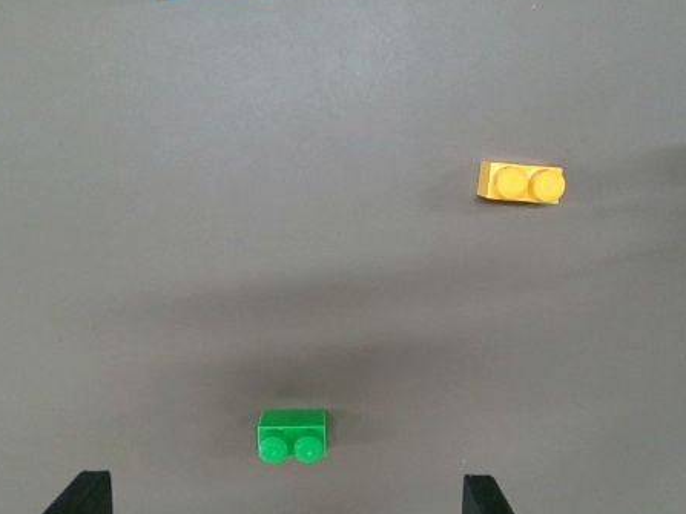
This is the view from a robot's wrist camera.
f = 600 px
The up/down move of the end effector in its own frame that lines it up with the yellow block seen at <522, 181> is 3.9 inches up.
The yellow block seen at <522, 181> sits 15.4 inches from the gripper's fingertips.
